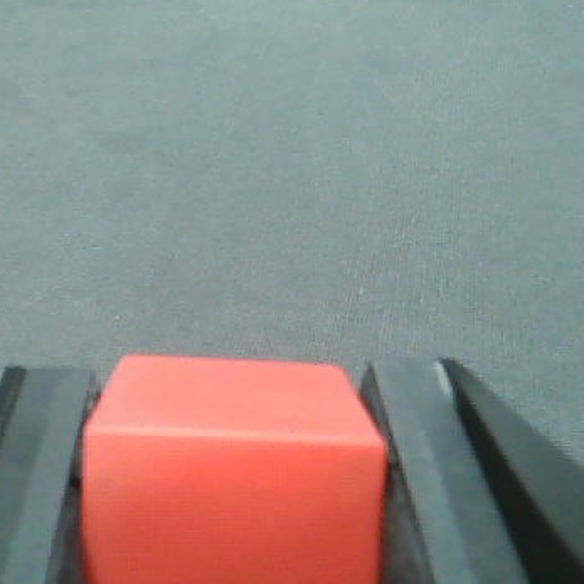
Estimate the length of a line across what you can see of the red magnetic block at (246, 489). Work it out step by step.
Physical size ≈ 3.4 cm
Opposite edges: (83, 489), (382, 489)
Size in the image = 382 - 83 = 299 px
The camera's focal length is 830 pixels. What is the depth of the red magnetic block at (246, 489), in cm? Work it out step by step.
Distance from the camera = focal length · physical size / size in the image = 830 · 3.4 / 299 = 9.4 cm
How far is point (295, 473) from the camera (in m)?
0.097
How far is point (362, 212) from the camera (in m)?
0.542
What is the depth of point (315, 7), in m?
0.832
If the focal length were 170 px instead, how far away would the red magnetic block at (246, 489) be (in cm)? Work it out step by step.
Distance from the camera = focal length · physical size / size in the image = 170 · 3.4 / 299 = 1.9 cm
